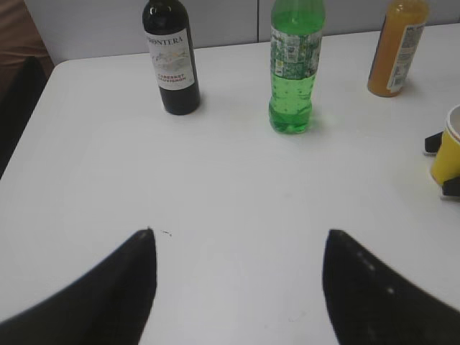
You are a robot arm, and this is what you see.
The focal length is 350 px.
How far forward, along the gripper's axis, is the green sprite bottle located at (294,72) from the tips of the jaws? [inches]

12.5

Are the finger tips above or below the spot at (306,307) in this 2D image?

above

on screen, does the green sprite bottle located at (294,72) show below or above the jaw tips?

above

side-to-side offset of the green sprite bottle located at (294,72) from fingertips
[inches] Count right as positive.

2.6

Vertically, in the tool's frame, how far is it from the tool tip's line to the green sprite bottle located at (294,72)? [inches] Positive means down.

-1.1

